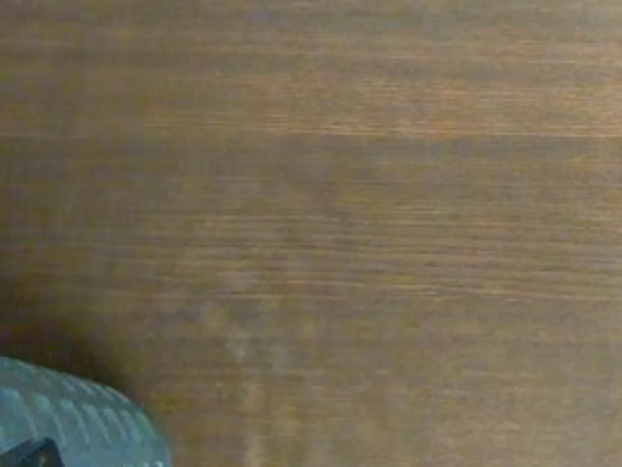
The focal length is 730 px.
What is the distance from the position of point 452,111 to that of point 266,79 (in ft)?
0.42

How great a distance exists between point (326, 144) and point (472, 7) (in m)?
0.14

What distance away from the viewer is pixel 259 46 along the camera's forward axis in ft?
1.66

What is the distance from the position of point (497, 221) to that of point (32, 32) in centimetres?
34.9

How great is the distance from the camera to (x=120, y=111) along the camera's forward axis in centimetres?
51.4

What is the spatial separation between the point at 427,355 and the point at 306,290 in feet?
0.28

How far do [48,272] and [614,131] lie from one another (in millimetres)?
373

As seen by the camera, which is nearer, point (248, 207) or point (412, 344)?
point (412, 344)

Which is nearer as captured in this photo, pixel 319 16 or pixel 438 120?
pixel 438 120

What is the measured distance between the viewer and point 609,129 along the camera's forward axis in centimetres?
44.2

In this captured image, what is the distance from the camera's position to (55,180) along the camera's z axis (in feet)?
1.68

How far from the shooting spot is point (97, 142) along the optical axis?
1.681 feet

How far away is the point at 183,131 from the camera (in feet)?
1.65

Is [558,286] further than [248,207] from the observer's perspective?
No

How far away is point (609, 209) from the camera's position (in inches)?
16.96

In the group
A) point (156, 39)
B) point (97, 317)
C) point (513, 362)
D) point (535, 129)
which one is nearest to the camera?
point (513, 362)

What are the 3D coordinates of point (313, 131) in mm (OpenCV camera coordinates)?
(3, -67, 483)

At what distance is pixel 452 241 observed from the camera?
0.45 metres

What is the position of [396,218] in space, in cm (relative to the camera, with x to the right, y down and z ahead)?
(5.5, -0.9, 45.8)

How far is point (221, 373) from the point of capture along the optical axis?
0.46 metres

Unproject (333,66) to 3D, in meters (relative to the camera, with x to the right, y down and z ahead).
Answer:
(0.016, -0.112, 0.490)

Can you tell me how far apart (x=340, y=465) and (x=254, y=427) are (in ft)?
0.18

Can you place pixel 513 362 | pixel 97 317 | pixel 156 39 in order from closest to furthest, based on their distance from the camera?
pixel 513 362 < pixel 97 317 < pixel 156 39
